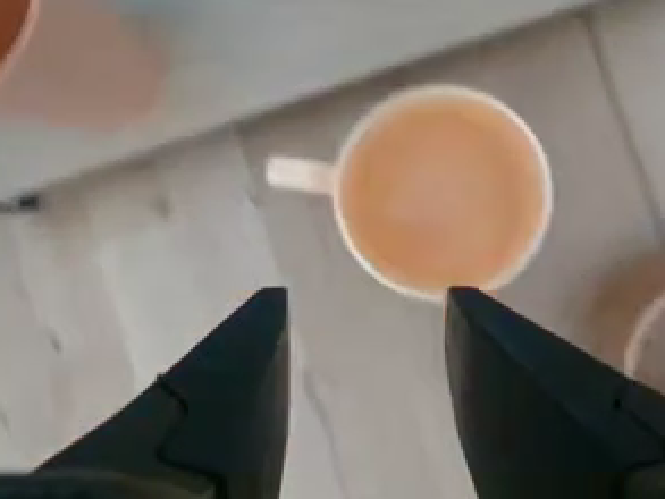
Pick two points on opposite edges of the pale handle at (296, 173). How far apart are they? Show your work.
Real size ≈ 3.0 cm
Edges: (265, 169), (335, 180)
Apparent size = √((335 − 265)² + (180 − 169)²) = 71 px
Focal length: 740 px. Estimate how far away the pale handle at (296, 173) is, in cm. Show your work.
Distance = focal length × real size ÷ apparent size = 740 × 3.0 ÷ 71 = 31.3 cm
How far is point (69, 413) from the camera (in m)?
0.399
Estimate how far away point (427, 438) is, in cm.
37.2
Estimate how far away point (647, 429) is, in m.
0.064
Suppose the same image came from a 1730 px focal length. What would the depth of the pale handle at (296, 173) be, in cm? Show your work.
Distance = focal length × real size ÷ apparent size = 1730 × 3.0 ÷ 71 = 73.1 cm
